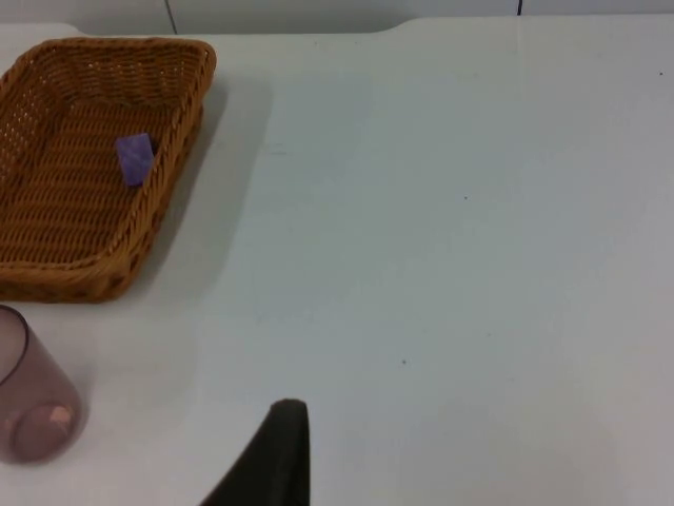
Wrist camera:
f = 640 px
What's the distance to the basket at (x=174, y=174) from the camera position?
A) 0.552 m B) 0.927 m
A
Quick one: depth of the block at (x=133, y=158)?
A) 1.188 m B) 2.573 m C) 0.549 m
C
From the surface at (x=496, y=138), how far is the surface at (x=368, y=102)?
A) 0.085 m B) 0.132 m C) 0.054 m D) 0.035 m
B
From this vantage point, how far off is the surface at (x=496, y=138)?
A) 1.369 m B) 0.579 m C) 0.890 m D) 2.104 m
B
Camera-to-surface at (x=368, y=102) range?
A) 0.631 m B) 0.962 m
A
What's the spatial distance between the block at (x=133, y=158) and the basket at (x=174, y=174)?
A) 0.075 m B) 0.036 m C) 0.052 m D) 0.025 m
B
